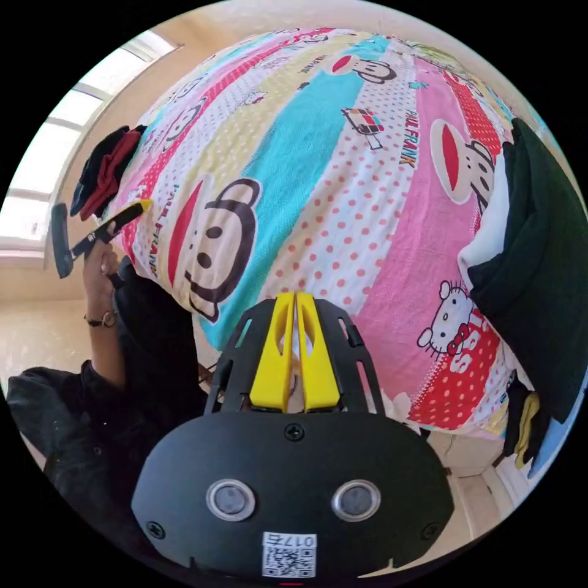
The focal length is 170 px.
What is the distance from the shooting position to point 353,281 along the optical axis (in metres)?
0.195

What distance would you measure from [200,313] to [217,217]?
16.4 centimetres

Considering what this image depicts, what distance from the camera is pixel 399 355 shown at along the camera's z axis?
18.1 cm

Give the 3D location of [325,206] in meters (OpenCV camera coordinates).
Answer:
(0.040, -0.123, 0.205)

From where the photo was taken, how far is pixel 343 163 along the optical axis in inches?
7.80

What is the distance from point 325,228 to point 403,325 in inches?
6.04

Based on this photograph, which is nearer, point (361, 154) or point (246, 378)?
point (246, 378)

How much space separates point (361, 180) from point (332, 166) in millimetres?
47

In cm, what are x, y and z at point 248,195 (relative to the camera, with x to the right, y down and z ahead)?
(-7.2, -15.9, 23.0)

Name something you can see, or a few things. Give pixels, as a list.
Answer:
- bright window (37, 177)

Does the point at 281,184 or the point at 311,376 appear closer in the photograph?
the point at 311,376

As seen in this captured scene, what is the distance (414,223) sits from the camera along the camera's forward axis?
0.177 m

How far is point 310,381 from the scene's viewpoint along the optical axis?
65 mm

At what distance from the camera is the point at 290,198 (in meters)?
0.213

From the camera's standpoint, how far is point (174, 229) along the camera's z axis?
0.881ft

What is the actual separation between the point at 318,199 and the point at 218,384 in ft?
0.747

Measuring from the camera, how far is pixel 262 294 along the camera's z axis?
0.228m

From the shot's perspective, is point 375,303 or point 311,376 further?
point 375,303
